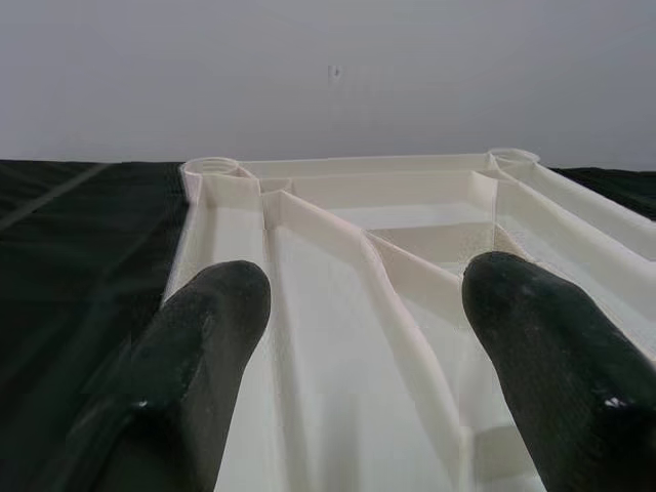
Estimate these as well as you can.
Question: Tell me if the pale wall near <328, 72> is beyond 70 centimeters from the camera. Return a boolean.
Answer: False

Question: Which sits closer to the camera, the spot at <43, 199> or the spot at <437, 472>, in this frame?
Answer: spot at <437, 472>

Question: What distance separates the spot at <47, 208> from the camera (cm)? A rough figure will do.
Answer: 38

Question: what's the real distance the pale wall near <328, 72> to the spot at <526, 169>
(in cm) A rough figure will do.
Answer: 25

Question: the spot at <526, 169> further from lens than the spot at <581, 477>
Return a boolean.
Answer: True

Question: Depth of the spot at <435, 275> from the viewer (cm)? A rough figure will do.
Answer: 27

